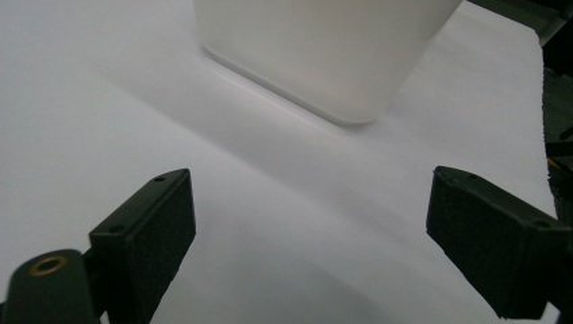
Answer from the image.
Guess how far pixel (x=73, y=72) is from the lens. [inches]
about 6.6 inches
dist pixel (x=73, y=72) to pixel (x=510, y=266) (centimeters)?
about 21.5 centimeters
